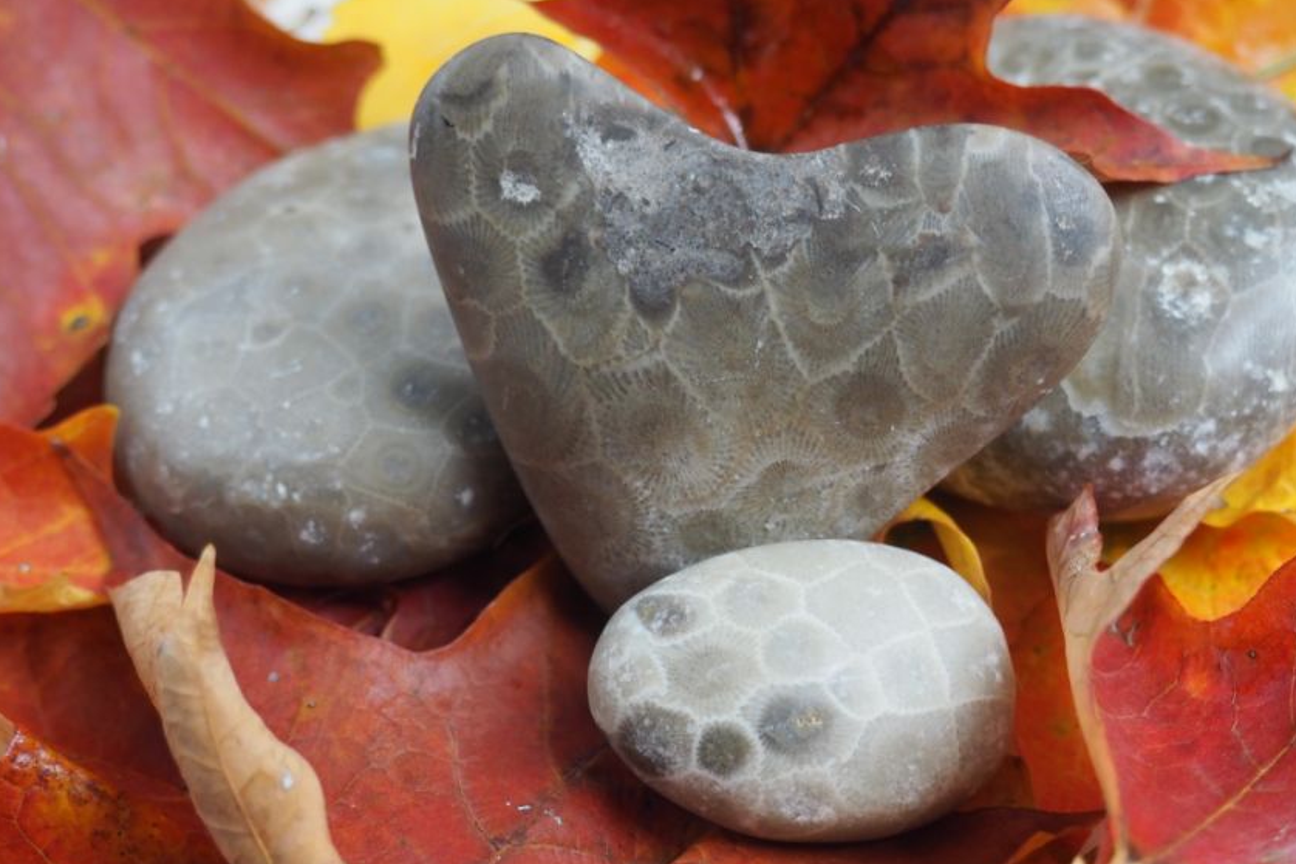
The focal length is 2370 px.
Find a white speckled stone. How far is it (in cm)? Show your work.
Position in the image: (1188, 283)
Endpoints: (1145, 515), (1231, 68)
Span in the image = √((1231 − 1145)² + (515 − 68)²) = 455 px
True span ≈ 3.6 cm
Depth = focal length × true span / span in the image = 2370 × 3.6 / 455 = 18.8 cm
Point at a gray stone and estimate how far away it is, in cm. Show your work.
Position in the image: (740, 306)
Endpoints: (441, 272), (1087, 345)
Span in the image = √((1087 − 441)² + (345 − 272)²) = 650 px
True span ≈ 4.6 cm
Depth = focal length × true span / span in the image = 2370 × 4.6 / 650 = 16.8 cm
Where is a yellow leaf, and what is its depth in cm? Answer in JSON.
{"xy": [467, 11], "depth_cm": 23.8}
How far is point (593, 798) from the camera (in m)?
0.175
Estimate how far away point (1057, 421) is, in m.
0.186
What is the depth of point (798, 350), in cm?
17.0
